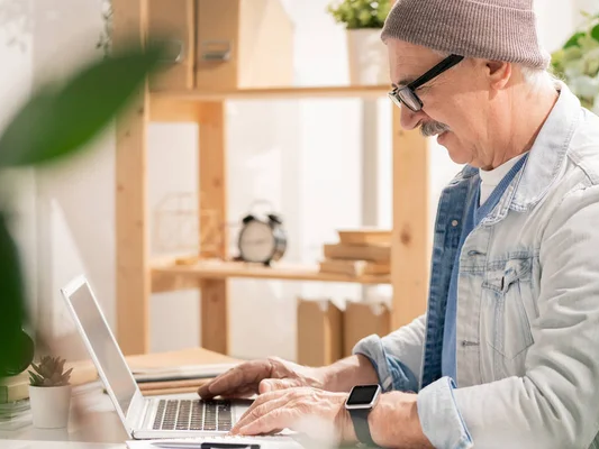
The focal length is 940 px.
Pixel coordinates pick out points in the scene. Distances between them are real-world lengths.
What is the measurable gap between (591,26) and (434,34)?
6.81ft

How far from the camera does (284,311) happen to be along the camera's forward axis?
396 centimetres

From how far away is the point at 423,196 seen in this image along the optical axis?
278cm

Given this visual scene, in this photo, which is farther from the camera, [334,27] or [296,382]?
[334,27]

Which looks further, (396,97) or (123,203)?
(123,203)

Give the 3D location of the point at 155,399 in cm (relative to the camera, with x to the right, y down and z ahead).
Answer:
(-24, 29, 158)

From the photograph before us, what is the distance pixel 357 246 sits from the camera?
2996 mm

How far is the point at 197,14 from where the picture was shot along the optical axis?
3.07 metres

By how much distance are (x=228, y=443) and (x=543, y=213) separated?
1.64 ft

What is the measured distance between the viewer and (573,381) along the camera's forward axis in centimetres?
109

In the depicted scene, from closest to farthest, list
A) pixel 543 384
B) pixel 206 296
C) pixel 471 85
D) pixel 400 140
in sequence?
pixel 543 384, pixel 471 85, pixel 400 140, pixel 206 296

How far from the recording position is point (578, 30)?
3.15m

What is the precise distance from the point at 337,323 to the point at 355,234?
311 millimetres

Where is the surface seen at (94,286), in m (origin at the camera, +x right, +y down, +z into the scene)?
(-0.05, 0.02, 0.24)

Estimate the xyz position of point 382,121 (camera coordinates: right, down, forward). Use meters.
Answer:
(0.34, -0.42, 3.85)

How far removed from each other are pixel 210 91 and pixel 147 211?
444mm

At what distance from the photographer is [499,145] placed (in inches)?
54.4

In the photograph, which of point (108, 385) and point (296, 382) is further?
point (296, 382)

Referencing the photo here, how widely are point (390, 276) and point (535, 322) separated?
1.76 m

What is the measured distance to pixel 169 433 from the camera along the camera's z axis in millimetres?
1332

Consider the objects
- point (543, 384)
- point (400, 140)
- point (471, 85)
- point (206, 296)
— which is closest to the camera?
point (543, 384)

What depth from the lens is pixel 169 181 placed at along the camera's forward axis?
12.2 ft

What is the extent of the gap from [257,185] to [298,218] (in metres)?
0.22
